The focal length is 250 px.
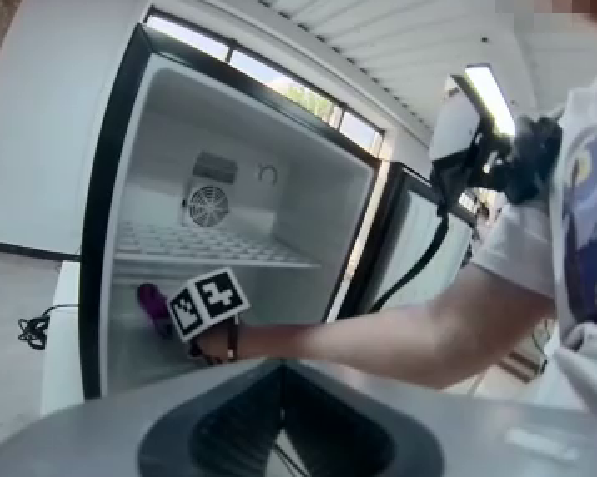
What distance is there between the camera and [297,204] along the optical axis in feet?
1.647

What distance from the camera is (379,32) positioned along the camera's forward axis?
6.181 ft

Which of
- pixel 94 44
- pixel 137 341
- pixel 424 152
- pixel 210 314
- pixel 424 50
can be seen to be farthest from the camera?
pixel 424 152

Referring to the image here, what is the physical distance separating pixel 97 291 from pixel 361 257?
359mm

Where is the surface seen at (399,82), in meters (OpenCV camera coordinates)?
(1.227, -1.854, 2.649)

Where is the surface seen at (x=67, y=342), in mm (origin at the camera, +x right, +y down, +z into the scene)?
(-399, 184, 318)

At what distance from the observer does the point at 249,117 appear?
264 mm

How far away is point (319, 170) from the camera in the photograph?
18.29 inches

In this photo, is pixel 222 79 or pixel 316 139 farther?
pixel 316 139

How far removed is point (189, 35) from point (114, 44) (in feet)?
2.493

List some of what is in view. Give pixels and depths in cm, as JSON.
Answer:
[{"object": "open fridge", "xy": [224, 256], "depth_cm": 33.3}]

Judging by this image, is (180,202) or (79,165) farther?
(79,165)

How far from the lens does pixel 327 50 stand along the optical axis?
236.0cm

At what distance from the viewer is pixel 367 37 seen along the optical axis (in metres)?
2.011

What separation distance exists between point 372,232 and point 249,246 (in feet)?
0.677

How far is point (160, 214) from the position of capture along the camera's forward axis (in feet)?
1.261

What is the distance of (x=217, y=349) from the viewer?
0.295 m

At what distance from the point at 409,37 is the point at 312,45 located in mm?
977
